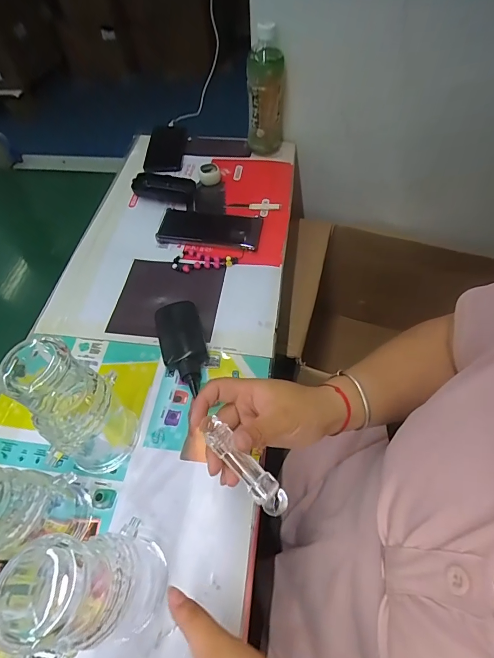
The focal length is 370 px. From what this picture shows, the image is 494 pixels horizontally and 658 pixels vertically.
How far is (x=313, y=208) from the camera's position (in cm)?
86.1

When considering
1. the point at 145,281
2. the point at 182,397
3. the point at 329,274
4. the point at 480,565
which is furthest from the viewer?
the point at 329,274

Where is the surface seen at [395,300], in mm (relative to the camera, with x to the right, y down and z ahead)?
(373, -71, 930)

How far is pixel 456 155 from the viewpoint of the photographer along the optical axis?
0.692 meters

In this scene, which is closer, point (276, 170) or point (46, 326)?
point (46, 326)

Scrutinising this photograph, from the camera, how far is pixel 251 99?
646 millimetres

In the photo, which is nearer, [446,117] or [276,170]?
[446,117]

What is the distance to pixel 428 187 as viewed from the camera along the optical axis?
0.792 m

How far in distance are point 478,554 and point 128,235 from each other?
581 millimetres

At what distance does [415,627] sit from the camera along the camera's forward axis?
0.229 m

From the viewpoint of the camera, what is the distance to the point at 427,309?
91.7cm

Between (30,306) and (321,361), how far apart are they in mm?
872

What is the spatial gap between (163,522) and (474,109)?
0.722 m

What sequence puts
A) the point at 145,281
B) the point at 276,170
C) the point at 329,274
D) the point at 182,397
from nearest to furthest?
the point at 182,397, the point at 145,281, the point at 276,170, the point at 329,274

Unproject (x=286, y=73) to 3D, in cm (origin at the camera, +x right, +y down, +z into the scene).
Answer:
(6.5, -41.9, 60.7)

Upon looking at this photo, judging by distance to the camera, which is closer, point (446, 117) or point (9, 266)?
point (446, 117)

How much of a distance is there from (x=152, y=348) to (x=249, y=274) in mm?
185

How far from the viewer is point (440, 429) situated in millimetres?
274

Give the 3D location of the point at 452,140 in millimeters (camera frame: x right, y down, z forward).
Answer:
(354, -324, 637)

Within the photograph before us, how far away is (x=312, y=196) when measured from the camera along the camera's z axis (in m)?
0.820

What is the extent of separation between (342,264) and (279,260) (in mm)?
371

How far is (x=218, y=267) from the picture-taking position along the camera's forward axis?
569 mm

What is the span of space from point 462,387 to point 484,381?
0.064ft
